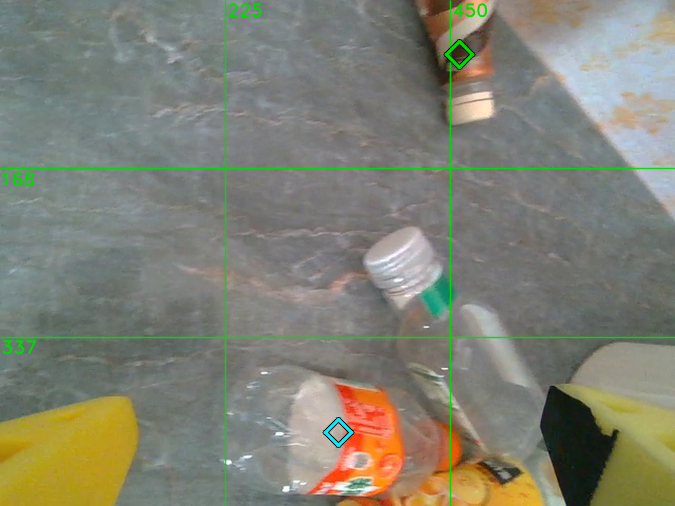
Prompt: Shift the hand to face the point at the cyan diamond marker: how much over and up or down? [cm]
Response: 0.0cm right and 9.3cm down in the gripper's frame.

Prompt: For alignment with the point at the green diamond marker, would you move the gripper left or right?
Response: Right, as far as I can tell.

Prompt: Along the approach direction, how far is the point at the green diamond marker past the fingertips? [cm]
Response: Roughly 24.9cm.

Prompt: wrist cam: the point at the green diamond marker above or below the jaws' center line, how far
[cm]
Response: 7.2cm up in the wrist view.

